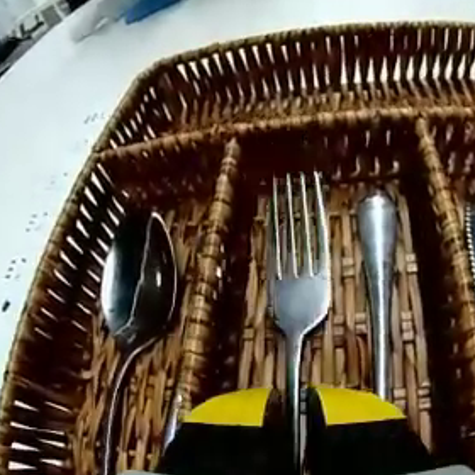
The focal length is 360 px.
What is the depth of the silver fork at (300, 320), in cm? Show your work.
Physical size: about 1.8 cm
Edge pixels: (275, 320), (323, 320)
Size in pixels = 323 - 275 = 48 px
Distance = focal length * physical size / size in pixels = 360 * 1.8 / 48 = 13.5 cm
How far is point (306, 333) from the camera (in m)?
0.13
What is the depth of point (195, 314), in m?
0.11
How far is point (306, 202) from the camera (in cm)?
16.3
